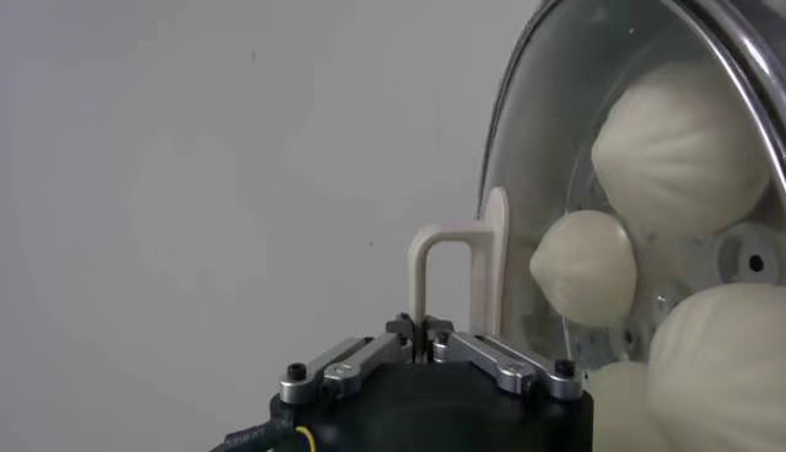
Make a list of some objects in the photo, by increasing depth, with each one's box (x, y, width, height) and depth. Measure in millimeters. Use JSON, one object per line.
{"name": "white steamed bun", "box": [647, 284, 139, 168], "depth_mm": 130}
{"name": "white steamed bun", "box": [592, 63, 177, 172], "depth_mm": 168}
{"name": "white steamed bun", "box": [588, 362, 81, 90], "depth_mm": 197}
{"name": "white steamed bun", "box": [529, 210, 107, 117], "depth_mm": 243}

